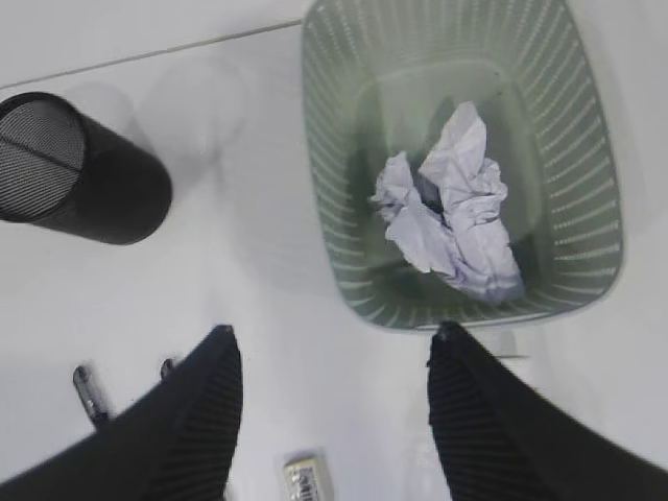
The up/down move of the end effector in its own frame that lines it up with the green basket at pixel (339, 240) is 5.8 centimeters down.
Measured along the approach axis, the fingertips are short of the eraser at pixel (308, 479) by 13.9 centimeters.
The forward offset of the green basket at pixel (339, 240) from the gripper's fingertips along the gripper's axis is 17.5 centimeters.
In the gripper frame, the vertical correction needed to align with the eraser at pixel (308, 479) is 21.2 centimeters down.
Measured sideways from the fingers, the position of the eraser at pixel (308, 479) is 1.3 centimeters to the left.
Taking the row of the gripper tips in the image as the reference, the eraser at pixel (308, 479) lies below it.
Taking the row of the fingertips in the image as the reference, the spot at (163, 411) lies below it.
